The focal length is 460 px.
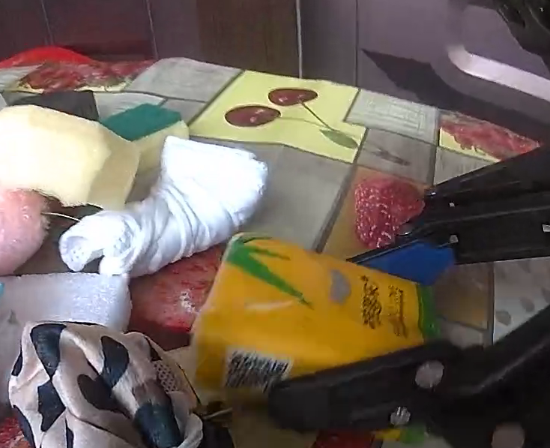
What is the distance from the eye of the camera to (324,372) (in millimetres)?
115

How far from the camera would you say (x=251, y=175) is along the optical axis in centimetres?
19.4

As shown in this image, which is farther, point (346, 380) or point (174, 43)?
point (174, 43)

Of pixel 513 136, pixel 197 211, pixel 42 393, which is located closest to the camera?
pixel 42 393

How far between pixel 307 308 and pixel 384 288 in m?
0.030

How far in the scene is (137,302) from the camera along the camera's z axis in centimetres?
17.8

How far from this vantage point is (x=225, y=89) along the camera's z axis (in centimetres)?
37.3

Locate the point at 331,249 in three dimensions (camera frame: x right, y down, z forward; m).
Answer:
(0.026, 0.011, 0.215)

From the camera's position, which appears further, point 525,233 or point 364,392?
point 525,233

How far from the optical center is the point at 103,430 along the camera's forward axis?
6.8cm

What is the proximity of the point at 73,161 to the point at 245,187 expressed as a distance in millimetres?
74

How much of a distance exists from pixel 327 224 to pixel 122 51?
63.8 cm

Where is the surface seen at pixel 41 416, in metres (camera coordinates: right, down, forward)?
(-0.041, 0.033, 0.069)

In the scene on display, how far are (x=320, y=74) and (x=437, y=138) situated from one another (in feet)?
1.146

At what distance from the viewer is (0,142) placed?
136 millimetres

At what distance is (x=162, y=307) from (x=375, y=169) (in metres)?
0.161

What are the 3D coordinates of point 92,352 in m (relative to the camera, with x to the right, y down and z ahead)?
(-0.034, 0.023, 0.078)

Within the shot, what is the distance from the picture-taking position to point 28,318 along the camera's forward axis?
14.1 centimetres

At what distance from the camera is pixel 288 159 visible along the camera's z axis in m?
0.280

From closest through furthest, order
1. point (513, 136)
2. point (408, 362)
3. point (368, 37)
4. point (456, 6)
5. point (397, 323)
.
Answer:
point (408, 362)
point (397, 323)
point (513, 136)
point (456, 6)
point (368, 37)

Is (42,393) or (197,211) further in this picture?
(197,211)

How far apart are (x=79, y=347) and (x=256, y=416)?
8.0 cm

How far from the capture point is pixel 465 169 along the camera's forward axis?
0.287m
